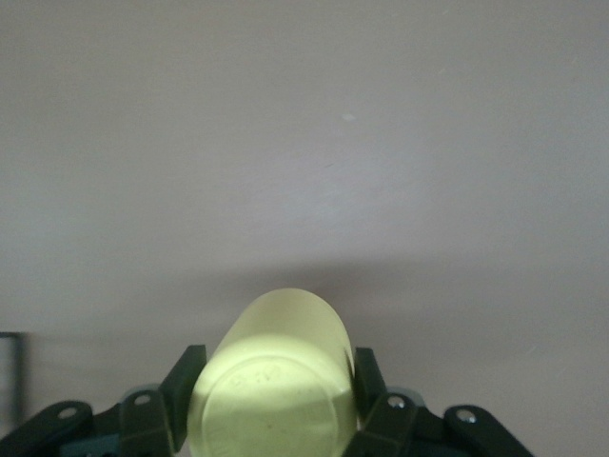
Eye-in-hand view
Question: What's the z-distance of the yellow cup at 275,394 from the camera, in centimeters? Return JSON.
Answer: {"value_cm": 12.0}

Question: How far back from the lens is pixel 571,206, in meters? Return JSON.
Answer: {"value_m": 0.320}

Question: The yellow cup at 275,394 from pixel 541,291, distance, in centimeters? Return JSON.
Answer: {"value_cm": 29.6}

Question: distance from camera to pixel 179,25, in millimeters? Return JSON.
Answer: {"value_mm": 335}

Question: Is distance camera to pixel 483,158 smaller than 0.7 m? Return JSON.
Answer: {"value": true}

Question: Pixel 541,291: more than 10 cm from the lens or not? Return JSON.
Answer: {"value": true}

